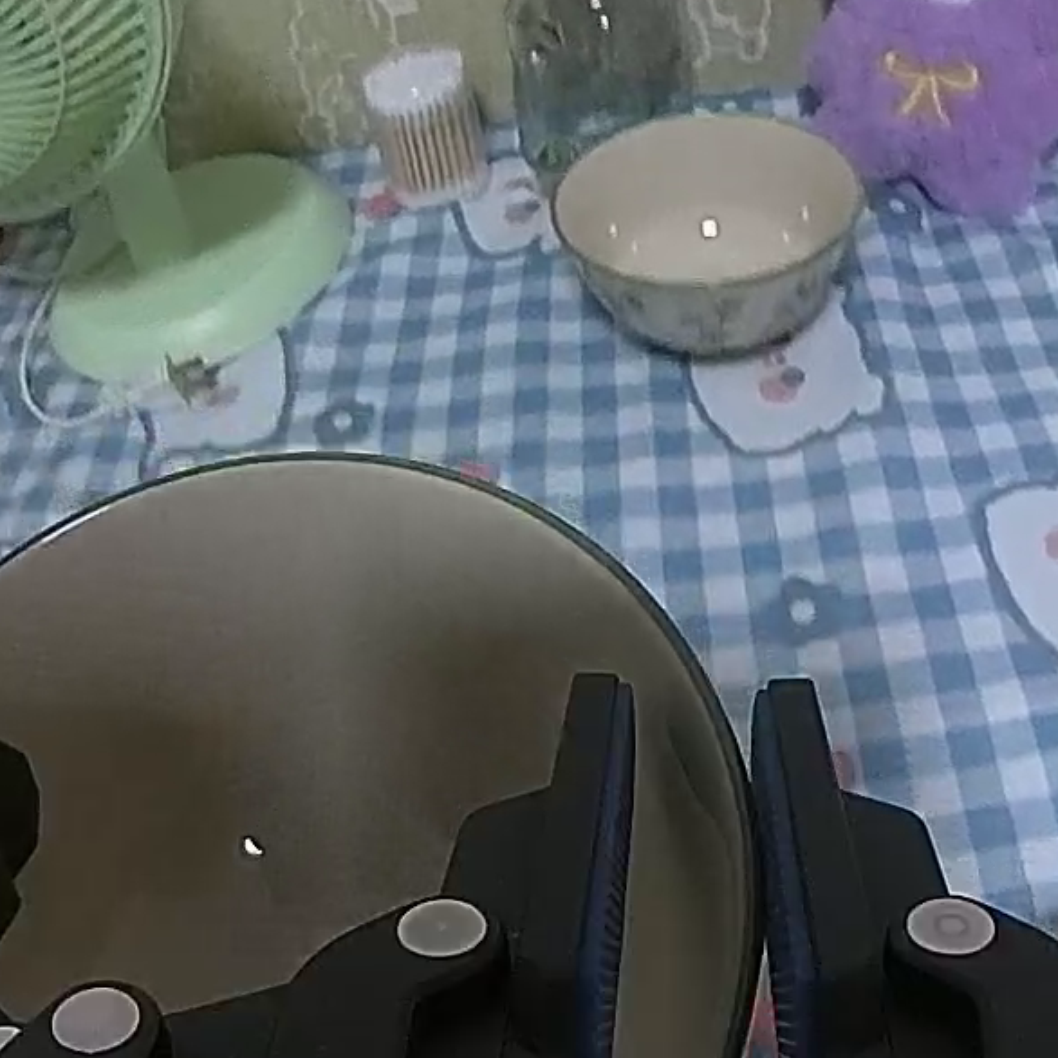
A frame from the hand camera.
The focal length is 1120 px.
(1) From where this photo was taken, how far away is the small bowl at (706, 232)?
A. 48.1 cm
B. 30.3 cm
C. 76.3 cm
Solution: A
(2) How much jaw opening does the small bowl at (706, 232) require?
A. 20.4 cm
B. 35.4 cm
C. 11.8 cm
Solution: C
